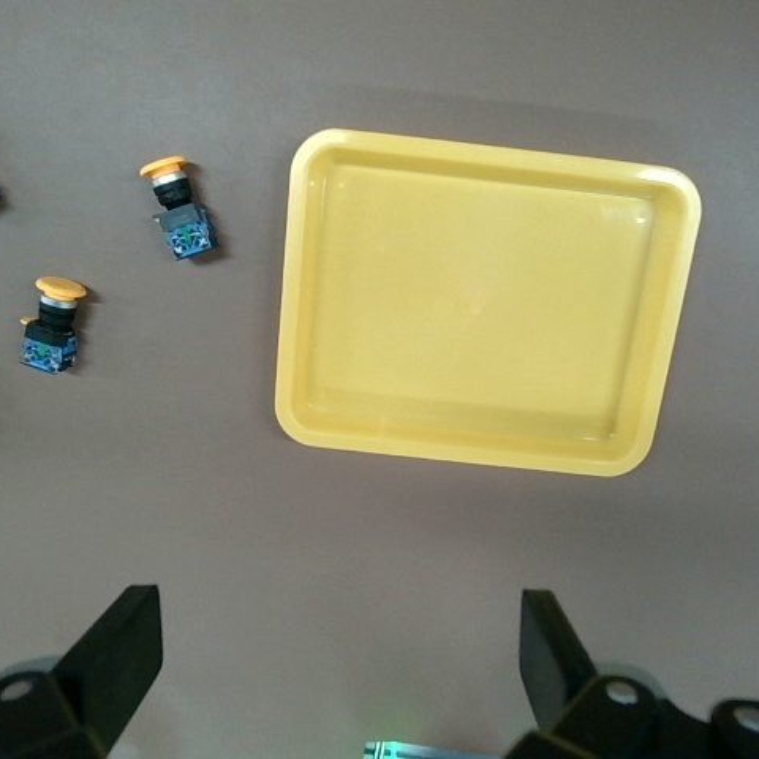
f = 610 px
gap fingertips the yellow tray at (484, 296): 407 millimetres.
